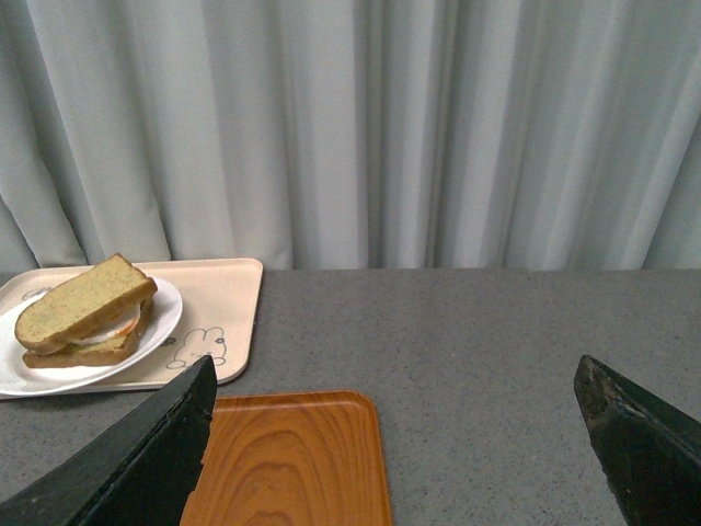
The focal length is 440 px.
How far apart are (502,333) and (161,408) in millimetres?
538

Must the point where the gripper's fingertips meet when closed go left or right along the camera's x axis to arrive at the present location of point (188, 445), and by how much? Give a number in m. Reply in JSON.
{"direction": "left", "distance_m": 0.040}

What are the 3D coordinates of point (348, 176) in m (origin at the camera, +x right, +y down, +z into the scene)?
(-0.003, -0.131, 0.628)

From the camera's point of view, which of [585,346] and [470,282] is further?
[470,282]

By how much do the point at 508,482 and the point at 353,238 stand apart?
15.88 inches

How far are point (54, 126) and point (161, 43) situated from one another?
0.20m

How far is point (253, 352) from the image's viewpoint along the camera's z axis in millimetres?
534

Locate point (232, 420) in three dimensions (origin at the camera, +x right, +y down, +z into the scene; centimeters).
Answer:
(-12.0, 15.4, 44.1)

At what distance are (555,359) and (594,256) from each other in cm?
29.8

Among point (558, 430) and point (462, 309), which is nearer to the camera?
point (558, 430)

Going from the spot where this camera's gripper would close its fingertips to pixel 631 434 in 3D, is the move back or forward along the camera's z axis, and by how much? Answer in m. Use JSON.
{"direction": "back", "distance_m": 0.018}

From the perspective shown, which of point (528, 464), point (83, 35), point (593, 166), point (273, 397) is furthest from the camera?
point (593, 166)

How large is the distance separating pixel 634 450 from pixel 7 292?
796 millimetres

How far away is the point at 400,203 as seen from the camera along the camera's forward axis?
668 mm

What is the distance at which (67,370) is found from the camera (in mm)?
495

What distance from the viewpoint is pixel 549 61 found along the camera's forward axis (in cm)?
58.6

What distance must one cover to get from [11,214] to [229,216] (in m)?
0.32

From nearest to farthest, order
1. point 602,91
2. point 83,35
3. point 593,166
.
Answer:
1. point 83,35
2. point 602,91
3. point 593,166

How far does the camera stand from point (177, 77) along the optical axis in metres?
0.55

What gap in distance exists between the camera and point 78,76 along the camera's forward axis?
1.746 feet

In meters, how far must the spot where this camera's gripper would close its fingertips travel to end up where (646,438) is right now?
0.05

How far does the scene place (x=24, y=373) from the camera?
1.637ft

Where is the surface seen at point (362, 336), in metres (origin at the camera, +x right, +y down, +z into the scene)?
(0.014, 0.088, 0.557)

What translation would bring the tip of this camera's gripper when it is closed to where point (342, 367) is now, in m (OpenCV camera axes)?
(-0.018, 0.093, 0.408)

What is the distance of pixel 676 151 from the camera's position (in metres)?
0.61

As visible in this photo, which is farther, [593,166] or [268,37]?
[593,166]

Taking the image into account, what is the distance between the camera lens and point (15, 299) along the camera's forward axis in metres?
0.63
